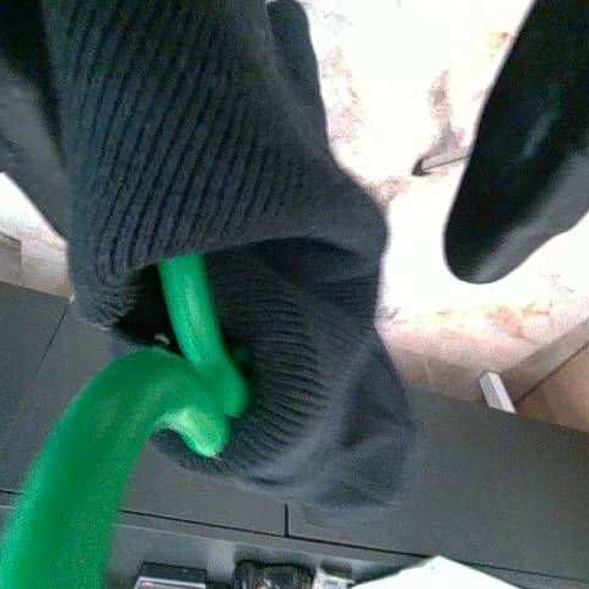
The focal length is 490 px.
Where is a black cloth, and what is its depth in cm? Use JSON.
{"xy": [190, 117], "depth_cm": 5.3}
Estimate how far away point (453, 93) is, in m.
0.803
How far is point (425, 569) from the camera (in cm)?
67.2
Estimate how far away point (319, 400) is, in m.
0.079
